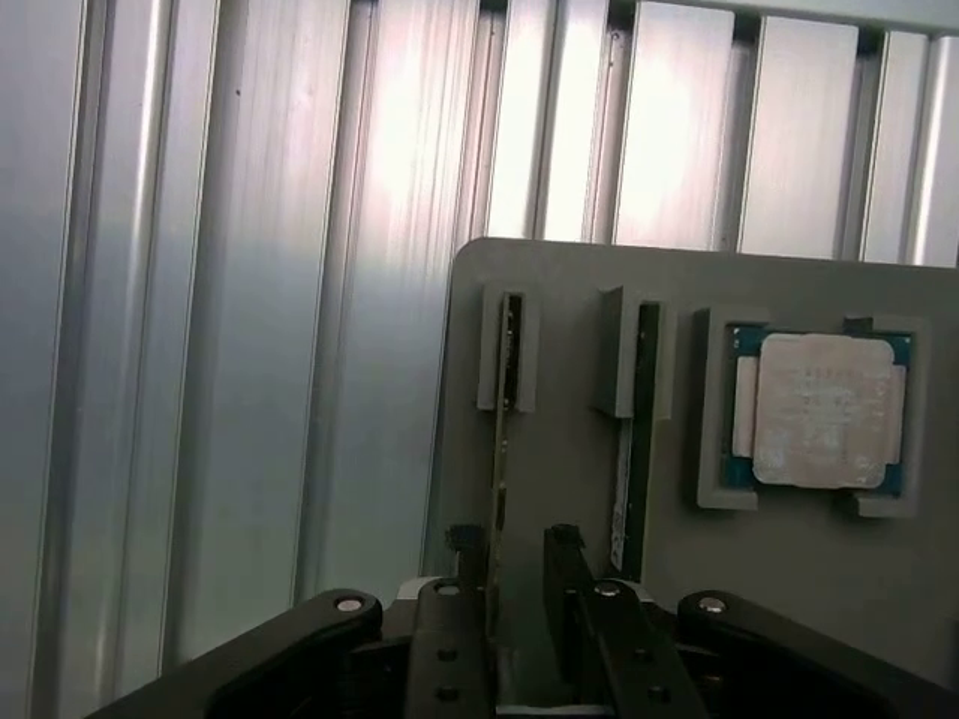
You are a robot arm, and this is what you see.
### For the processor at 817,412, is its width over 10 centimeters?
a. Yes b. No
b

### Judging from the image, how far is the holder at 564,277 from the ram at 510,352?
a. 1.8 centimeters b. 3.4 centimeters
b

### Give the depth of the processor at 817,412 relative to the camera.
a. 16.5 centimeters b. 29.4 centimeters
a

